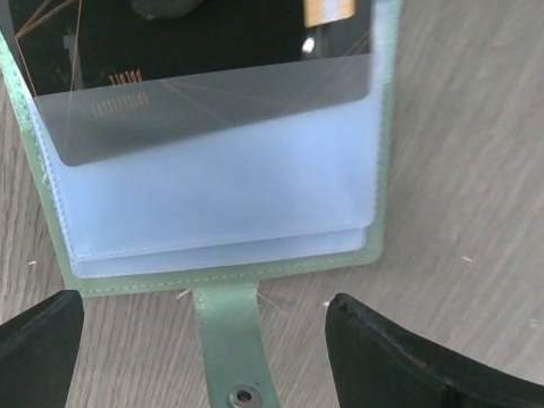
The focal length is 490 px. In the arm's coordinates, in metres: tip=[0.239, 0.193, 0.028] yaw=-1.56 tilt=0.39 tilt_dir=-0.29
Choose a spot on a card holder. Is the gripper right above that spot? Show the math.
Card holder: pixel (210, 157)
Where the gripper would land: (195, 279)
Gap right in the picture ≈ 0.004 m
Gap up in the picture ≈ 0.043 m
Picture right, in the arm's axes = (cos(yaw), sin(yaw)) = (cos(-1.56), sin(-1.56)) = (0.011, -1.000)
Picture up, in the arm's axes = (-sin(yaw), cos(yaw)) = (1.000, 0.011)
Move = gap right × picture right + gap up × picture up = 0.004 × (0.011, -1.000) + 0.043 × (1.000, 0.011) = (0.043, -0.004) m
Target = tip + move = (0.239, 0.193) + (0.043, -0.004) = (0.282, 0.189) m
Distance to move = √(0.043² + (-0.004)²) = 0.043 m
Lined up (within 0.02 m)? 0.043 ≥ 0.02, so no
